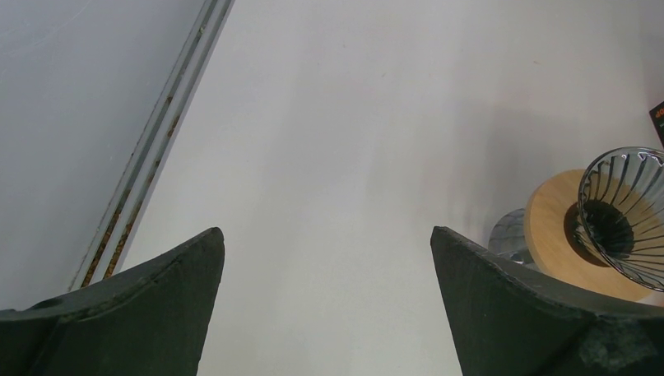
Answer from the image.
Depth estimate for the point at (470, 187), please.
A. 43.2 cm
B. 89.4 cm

A.

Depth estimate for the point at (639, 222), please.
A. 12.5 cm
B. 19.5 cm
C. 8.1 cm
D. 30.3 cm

D.

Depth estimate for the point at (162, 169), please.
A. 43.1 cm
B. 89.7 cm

A.

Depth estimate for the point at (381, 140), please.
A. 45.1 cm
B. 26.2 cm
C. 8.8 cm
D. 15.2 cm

A.

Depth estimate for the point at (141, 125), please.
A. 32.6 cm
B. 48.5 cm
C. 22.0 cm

B.

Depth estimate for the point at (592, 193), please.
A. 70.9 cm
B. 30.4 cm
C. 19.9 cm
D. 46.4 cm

B.

